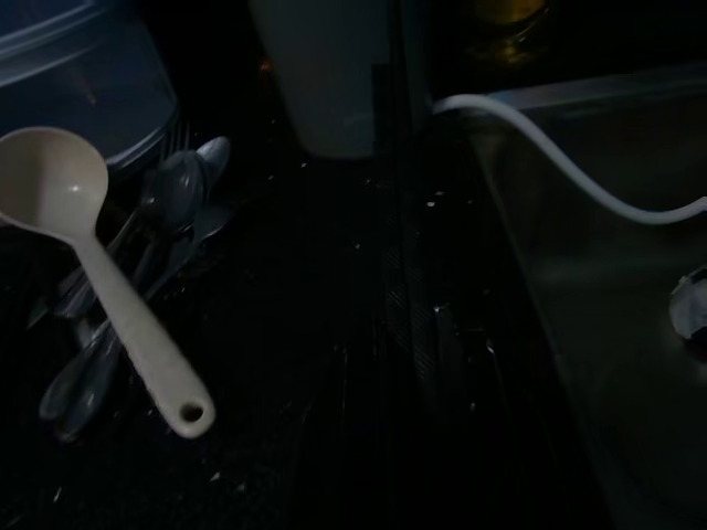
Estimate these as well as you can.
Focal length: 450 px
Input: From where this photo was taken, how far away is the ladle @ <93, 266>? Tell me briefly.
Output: Estimated at 0.23 metres.
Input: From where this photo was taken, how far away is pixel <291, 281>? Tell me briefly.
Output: Estimated at 0.24 metres.
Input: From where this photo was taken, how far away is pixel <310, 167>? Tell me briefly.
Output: Estimated at 0.32 metres.
